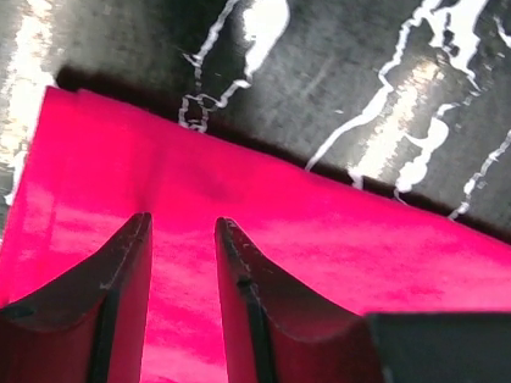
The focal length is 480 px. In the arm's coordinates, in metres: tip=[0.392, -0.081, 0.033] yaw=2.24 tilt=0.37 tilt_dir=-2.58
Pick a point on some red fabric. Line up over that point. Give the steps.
Red fabric: at (107, 161)
Where the gripper would land: (182, 209)
Offset right in the image ~ -0.024 m
Offset up in the image ~ 0.019 m
Image right, in the arm's axes = (cos(yaw), sin(yaw)) = (cos(2.24), sin(2.24)) = (-0.620, 0.784)
Image up, in the arm's axes = (-sin(yaw), cos(yaw)) = (-0.784, -0.620)
Move = offset right * image right + offset up * image up = -0.024 * (-0.620, 0.784) + 0.019 * (-0.784, -0.620) = (0.000, -0.031) m
New position = tip + move = (0.392, -0.081) + (0.000, -0.031) = (0.392, -0.112) m
Distance to move = sqrt(0.000**2 + (-0.031)**2) = 0.031 m
Lined up to begin with (within 0.02 m)? 0.031 >= 0.02, so no
